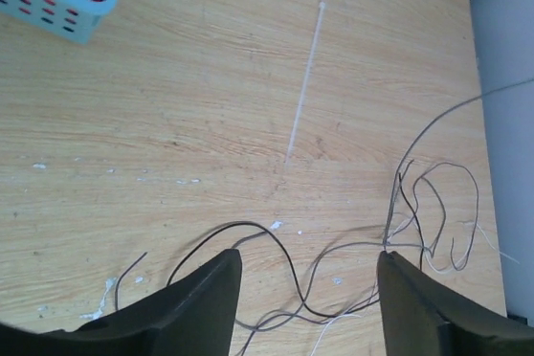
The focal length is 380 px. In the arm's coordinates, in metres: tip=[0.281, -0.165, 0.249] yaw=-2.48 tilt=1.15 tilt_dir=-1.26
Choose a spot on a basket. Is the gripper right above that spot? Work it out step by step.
Basket: at (55, 10)
Where the gripper would land: (138, 268)
Error right in the picture ≈ -0.084 m
Error up in the picture ≈ 0.191 m
Picture right, in the arm's axes = (cos(yaw), sin(yaw)) = (cos(-2.48), sin(-2.48)) = (-0.789, -0.614)
Picture up, in the arm's axes = (-sin(yaw), cos(yaw)) = (0.614, -0.789)
Move = error right · picture right + error up · picture up = -0.084 · (-0.789, -0.614) + 0.191 · (0.614, -0.789) = (0.184, -0.099) m
Goal = tip + move = (0.281, -0.165) + (0.184, -0.099) = (0.465, -0.264) m
Distance to move = √(0.184² + (-0.099)²) = 0.209 m
Lined up (within 0.02 m)? 0.209 ≥ 0.02, so no
